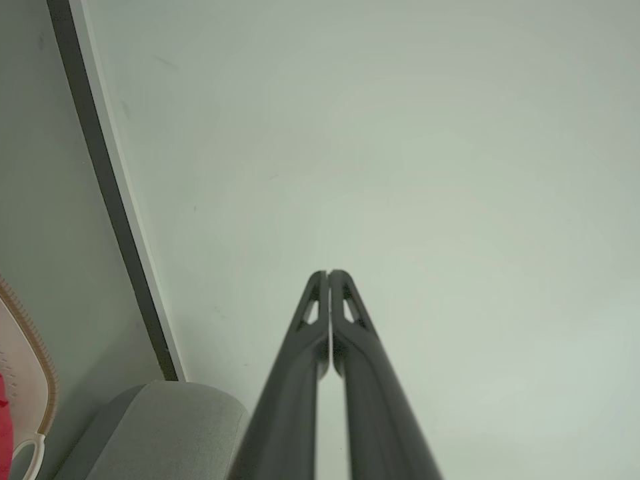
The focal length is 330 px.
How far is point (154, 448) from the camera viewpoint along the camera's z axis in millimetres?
562

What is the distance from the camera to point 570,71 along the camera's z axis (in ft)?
1.825

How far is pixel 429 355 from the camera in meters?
0.848

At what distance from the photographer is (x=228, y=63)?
0.576 metres

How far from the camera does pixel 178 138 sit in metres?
0.636

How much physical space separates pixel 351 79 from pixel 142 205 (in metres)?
0.497

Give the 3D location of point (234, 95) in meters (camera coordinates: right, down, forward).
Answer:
(-0.155, -0.262, 0.599)

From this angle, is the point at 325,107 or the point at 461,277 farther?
the point at 461,277

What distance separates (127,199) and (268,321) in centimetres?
42.3

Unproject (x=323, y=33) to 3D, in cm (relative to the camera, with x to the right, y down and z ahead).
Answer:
(0.6, -34.6, 55.2)

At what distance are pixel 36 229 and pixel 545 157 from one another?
0.923 metres

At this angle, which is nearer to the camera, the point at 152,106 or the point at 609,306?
the point at 152,106

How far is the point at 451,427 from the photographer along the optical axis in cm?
97.4

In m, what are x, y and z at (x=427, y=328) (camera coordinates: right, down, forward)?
(0.271, 0.224, 0.811)

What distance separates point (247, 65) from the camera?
578 millimetres

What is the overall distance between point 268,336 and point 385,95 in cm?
62.4

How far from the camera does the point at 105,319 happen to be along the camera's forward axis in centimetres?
69.6

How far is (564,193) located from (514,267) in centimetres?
18.2

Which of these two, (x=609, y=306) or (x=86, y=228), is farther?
(x=609, y=306)

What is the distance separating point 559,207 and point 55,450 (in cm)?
107.8

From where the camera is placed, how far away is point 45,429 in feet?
1.268
